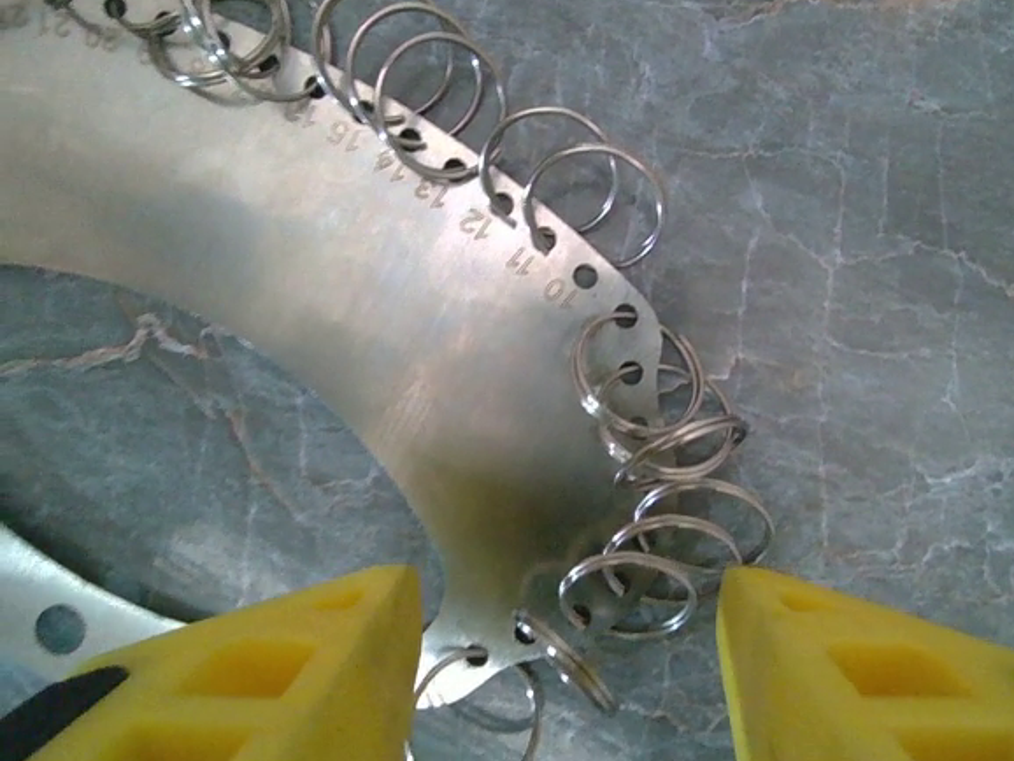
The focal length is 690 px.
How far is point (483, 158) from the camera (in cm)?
11.9
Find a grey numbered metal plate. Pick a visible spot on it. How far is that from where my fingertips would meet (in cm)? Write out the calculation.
Where the fingertips would meet: pixel (571, 597), depth ≈ 9.3 cm
Grey numbered metal plate: pixel (267, 218), depth ≈ 12.1 cm
Ahead = object depth - fingertip depth = 12.1 - 9.3 = 2.8 cm
Right of the fingertips ≈ -5.4 cm
Down from the fingertips ≈ -5.7 cm
Straight-line distance = sqrt(ahead^2 + right^2 + down^2) = sqrt(2.8^2 + (-5.4)^2 + (-5.7)^2) = 8.3 cm
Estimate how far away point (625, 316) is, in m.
0.117
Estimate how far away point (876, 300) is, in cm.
11.8
